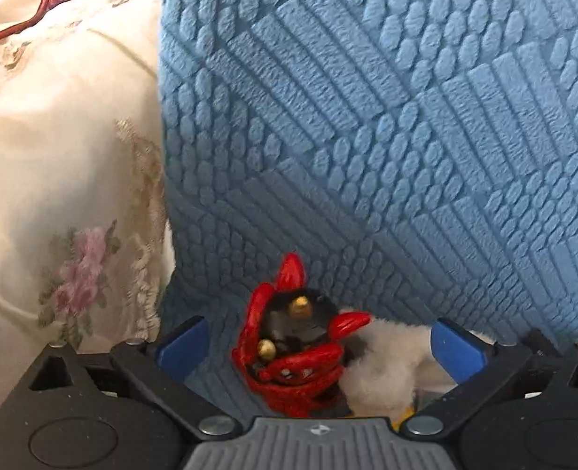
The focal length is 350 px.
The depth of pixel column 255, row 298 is 17.3 cm.
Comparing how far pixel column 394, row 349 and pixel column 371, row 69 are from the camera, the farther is pixel column 394, row 349.
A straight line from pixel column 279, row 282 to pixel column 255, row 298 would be 1.4 cm long.
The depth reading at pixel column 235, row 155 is 16.5 cm.
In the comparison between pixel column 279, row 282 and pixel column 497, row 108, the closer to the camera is pixel column 497, row 108.
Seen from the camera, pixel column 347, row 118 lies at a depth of 14.7 cm.
